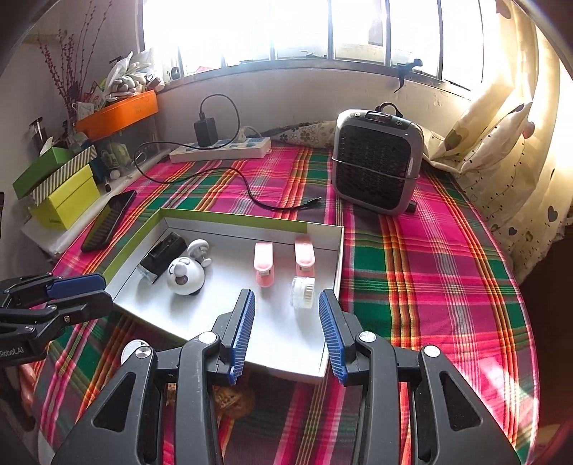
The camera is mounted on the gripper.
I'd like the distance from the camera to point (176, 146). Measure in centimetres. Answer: Around 59.7 centimetres.
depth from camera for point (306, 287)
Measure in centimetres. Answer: Around 17.7 centimetres.
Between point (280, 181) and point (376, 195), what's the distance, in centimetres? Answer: Around 16.6 centimetres.
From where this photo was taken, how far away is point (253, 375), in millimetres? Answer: Around 151 millimetres.
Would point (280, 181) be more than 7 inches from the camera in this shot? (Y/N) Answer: Y.
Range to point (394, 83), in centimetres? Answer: Around 37.2 centimetres.
